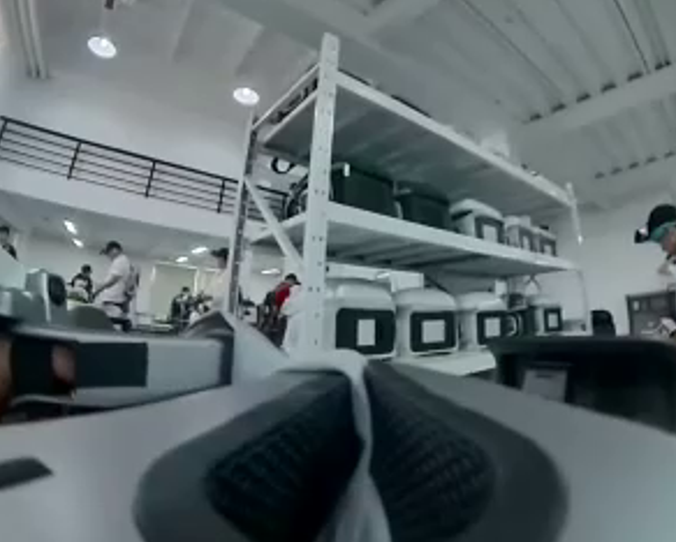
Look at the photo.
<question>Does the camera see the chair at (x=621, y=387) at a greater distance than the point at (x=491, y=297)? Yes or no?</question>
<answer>no</answer>
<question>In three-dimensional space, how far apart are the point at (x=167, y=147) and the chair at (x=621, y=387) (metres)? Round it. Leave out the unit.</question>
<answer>7.21</answer>
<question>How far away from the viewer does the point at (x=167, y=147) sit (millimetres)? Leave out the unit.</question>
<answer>6091</answer>
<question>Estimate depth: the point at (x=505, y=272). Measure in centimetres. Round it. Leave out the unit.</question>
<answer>201</answer>
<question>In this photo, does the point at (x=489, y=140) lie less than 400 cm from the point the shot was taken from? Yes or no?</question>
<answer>yes</answer>
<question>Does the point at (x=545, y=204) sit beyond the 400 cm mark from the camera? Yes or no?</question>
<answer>no</answer>
